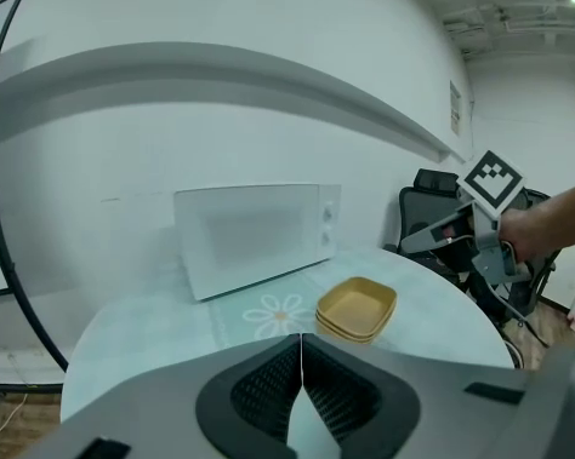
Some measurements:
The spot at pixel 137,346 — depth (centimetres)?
That's 25.0 centimetres.
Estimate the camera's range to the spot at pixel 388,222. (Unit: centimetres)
That's 135.2 centimetres.
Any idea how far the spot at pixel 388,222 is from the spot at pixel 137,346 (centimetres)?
I'd say 157.9 centimetres.
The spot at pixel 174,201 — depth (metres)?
Maybe 0.316 metres.
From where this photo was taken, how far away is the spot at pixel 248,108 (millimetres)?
I'd estimate 695 millimetres.
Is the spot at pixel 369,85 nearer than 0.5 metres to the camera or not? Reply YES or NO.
NO
